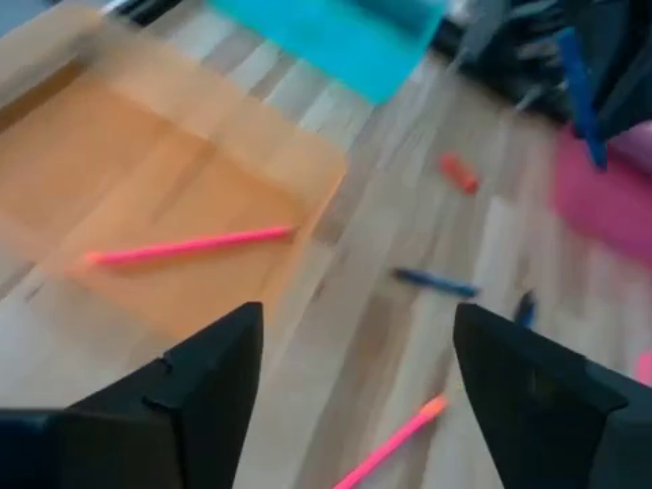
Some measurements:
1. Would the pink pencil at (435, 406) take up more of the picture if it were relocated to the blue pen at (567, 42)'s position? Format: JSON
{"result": "yes"}
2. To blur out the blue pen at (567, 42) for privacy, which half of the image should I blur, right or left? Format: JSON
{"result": "right"}
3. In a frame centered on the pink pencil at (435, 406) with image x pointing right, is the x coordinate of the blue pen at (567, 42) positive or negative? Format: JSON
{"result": "positive"}
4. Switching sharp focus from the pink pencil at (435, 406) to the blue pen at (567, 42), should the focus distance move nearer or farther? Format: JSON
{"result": "nearer"}
